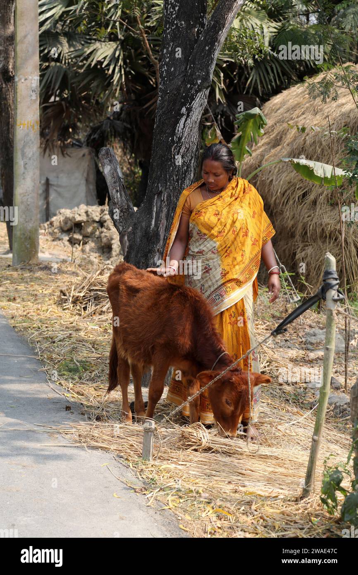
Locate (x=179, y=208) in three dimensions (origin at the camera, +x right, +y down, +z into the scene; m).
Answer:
(0.00, -0.64, 4.81)

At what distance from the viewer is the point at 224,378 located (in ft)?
13.8

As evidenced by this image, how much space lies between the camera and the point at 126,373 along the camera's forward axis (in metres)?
4.98

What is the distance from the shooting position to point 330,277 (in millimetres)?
3268

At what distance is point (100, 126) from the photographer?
16484 mm

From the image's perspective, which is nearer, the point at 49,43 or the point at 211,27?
the point at 211,27

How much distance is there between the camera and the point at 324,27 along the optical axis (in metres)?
5.84

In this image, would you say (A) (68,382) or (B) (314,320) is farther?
(B) (314,320)

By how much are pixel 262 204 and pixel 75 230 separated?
355 inches

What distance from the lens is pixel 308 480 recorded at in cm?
339

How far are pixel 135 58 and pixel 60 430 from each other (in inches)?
434

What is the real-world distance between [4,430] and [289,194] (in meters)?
7.15

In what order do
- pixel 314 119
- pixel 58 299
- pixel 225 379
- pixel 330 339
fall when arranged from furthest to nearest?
pixel 314 119 > pixel 58 299 > pixel 225 379 > pixel 330 339

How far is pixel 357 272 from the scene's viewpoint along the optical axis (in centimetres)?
986

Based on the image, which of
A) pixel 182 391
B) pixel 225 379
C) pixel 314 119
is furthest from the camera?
pixel 314 119

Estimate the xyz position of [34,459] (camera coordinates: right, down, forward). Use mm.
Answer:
(-950, 1135, 3932)

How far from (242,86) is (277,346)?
28.2ft

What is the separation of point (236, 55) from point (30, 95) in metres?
4.26

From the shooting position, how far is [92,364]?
6.24 m

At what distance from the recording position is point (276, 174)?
33.7ft

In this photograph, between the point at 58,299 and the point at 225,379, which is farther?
the point at 58,299

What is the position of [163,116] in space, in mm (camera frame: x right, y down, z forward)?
(-143, -1582, 5508)

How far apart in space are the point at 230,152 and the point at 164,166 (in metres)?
1.09
